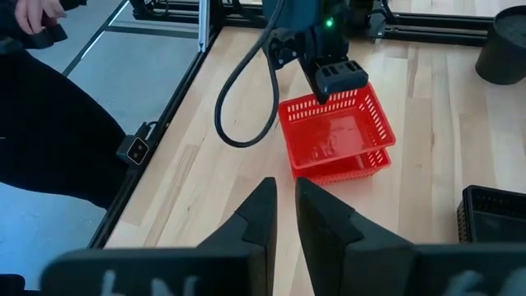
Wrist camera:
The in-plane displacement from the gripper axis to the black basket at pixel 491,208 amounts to 32 cm to the right and 16 cm down.
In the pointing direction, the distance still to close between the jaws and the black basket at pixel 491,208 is 23 cm.
